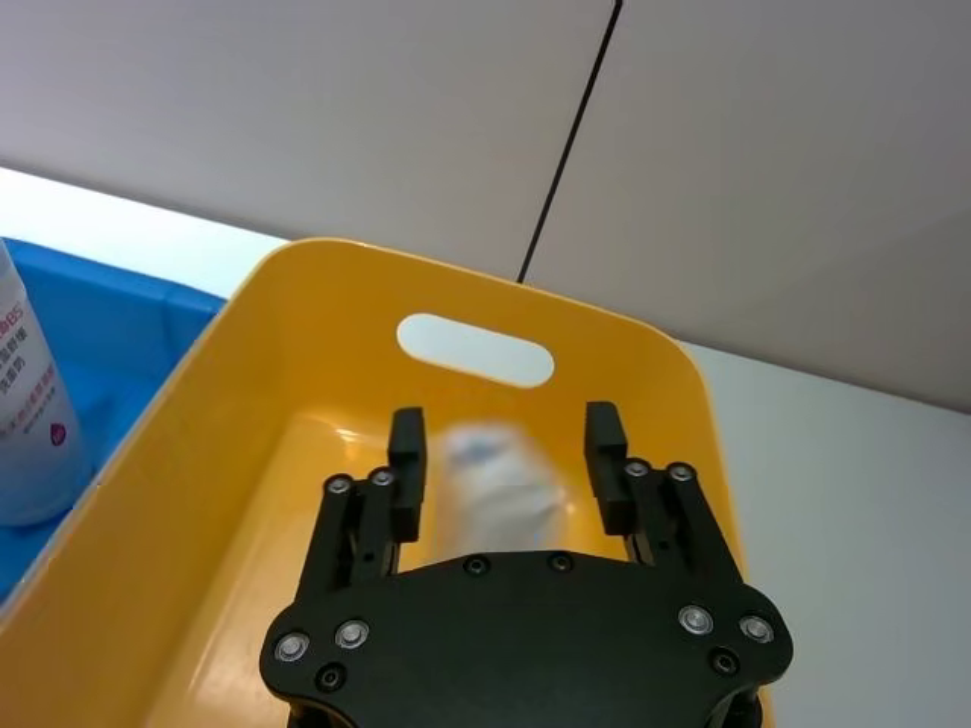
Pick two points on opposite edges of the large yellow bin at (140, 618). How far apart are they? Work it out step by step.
Real size: about 23.7 cm
Edge pixels: (27, 582), (672, 342)
Apparent size = sqrt((672 - 27)^2 + (582 - 342)^2) = 688 px
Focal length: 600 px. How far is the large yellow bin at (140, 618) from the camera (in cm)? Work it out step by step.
Depth = focal length * real size / apparent size = 600 * 23.7 / 688 = 20.7 cm
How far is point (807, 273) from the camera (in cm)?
43.3
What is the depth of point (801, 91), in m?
0.34
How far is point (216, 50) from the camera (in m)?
0.35
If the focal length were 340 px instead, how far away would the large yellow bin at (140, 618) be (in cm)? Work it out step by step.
Depth = focal length * real size / apparent size = 340 * 23.7 / 688 = 11.7 cm
